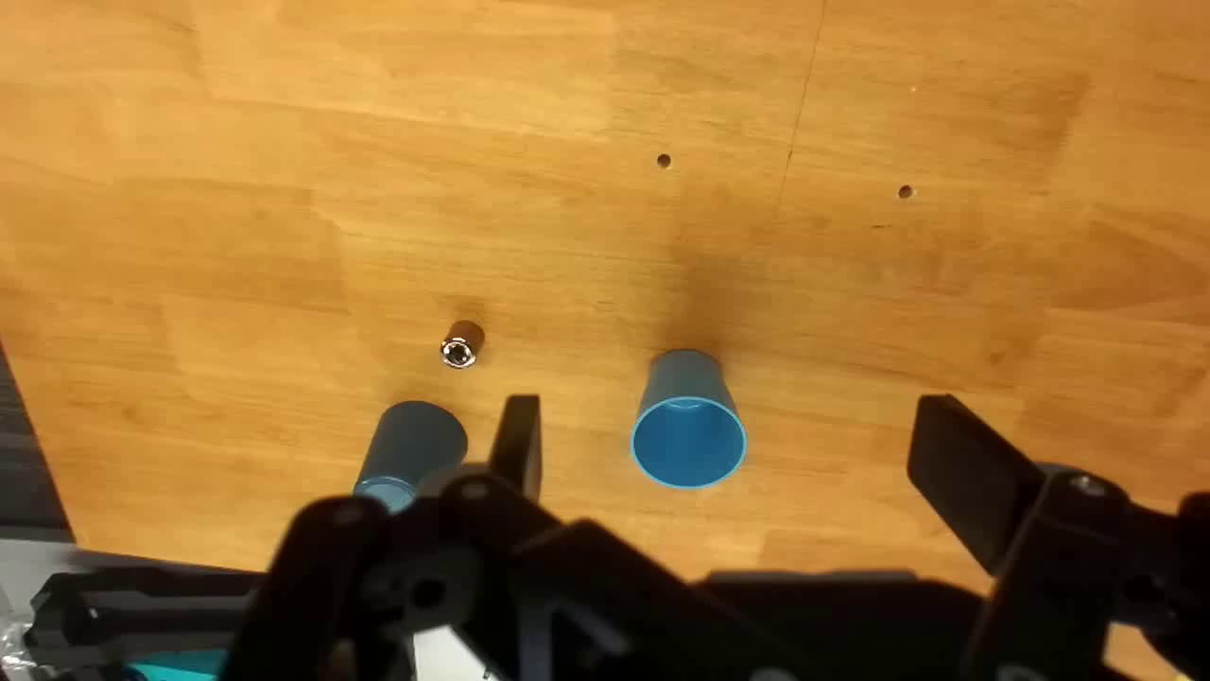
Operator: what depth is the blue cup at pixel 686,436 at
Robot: about 49.8 cm
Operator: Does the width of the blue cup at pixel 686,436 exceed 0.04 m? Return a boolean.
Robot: true
